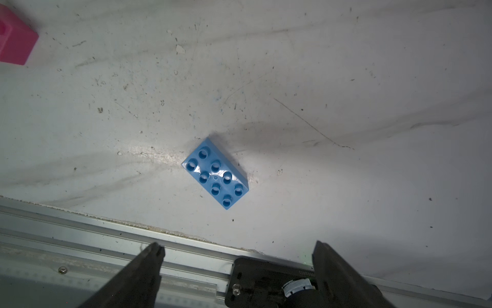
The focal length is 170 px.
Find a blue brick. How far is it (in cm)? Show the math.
Location: (207, 165)
Endpoints: (194, 150), (239, 199)
Apparent size = sqrt((239 - 194)^2 + (199 - 150)^2) = 67 px
Physical size: about 6.0 cm
Distance = focal length * physical size / apparent size = 170 * 6.0 / 67 = 15.2 cm
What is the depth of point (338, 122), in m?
0.17
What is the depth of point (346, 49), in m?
0.16
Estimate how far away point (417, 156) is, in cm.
18.2
